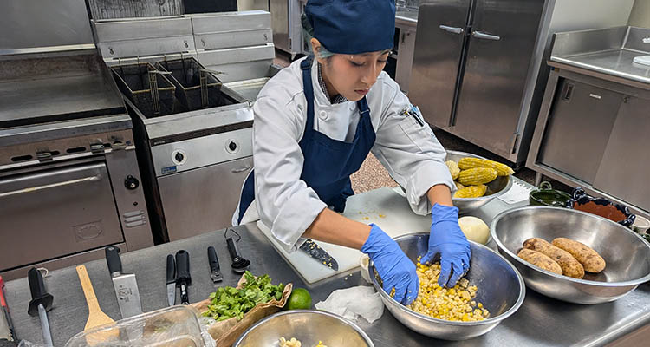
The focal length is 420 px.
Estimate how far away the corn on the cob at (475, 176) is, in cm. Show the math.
Edges: (457, 178), (498, 175)
Real size across the line of sight ≈ 14.3 cm
Size in pixels = sqrt((498 - 457)^2 + (178 - 175)^2) = 41 px
Depth = focal length * real size / size in pixels = 420 * 14.3 / 41 = 146.5 cm
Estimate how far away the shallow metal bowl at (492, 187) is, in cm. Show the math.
Edges: (446, 151), (512, 185)
Real size across the line of sight ≈ 24.8 cm
Size in pixels = sqrt((512 - 446)^2 + (185 - 151)^2) = 74 px
Depth = focal length * real size / size in pixels = 420 * 24.8 / 74 = 140.8 cm
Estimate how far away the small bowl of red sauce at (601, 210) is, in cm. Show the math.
Edges: (571, 196), (634, 220)
Real size across the line of sight ≈ 21.0 cm
Size in pixels = sqrt((634 - 571)^2 + (220 - 196)^2) = 67 px
Depth = focal length * real size / size in pixels = 420 * 21.0 / 67 = 131.6 cm
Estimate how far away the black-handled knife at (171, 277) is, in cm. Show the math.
Edges: (170, 254), (171, 306)
Real size across the line of sight ≈ 13.6 cm
Size in pixels = sqrt((171 - 170)^2 + (306 - 254)^2) = 52 px
Depth = focal length * real size / size in pixels = 420 * 13.6 / 52 = 109.8 cm
